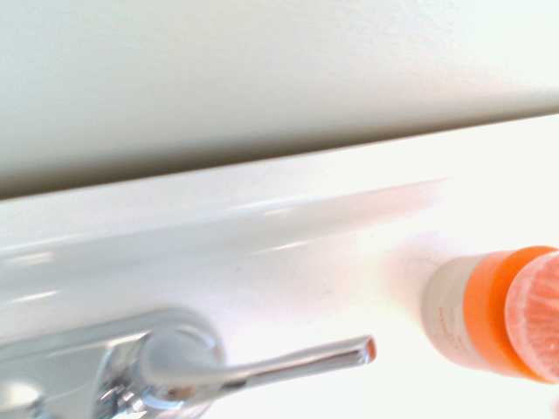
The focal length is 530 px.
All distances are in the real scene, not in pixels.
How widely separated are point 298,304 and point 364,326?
36mm

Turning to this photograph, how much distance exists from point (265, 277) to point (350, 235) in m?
0.050

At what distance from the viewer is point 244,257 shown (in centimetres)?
25.8

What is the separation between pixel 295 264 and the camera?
0.264 metres

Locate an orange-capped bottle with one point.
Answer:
[489,319]

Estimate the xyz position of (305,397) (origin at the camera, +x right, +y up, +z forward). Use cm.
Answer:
(1.2, -9.2, 25.5)

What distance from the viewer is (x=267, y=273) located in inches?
10.21

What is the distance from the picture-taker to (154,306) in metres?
0.246

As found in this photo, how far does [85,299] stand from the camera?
240 mm

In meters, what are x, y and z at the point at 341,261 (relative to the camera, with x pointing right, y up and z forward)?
(0.031, -0.029, 0.269)

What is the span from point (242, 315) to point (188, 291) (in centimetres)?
2.8

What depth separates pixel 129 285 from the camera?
0.245 m

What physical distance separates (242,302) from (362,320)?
6.2 centimetres

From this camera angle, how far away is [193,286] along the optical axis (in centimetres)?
25.1

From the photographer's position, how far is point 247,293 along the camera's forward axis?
256 millimetres
